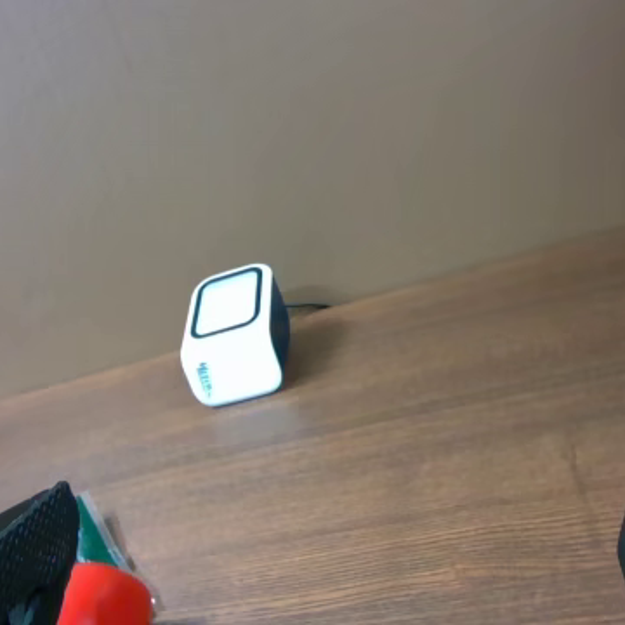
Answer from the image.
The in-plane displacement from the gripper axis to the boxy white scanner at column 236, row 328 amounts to 10.4 centimeters to the left and 15.5 centimeters down.
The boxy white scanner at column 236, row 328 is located 42.6 centimeters from the end effector's fingertips.
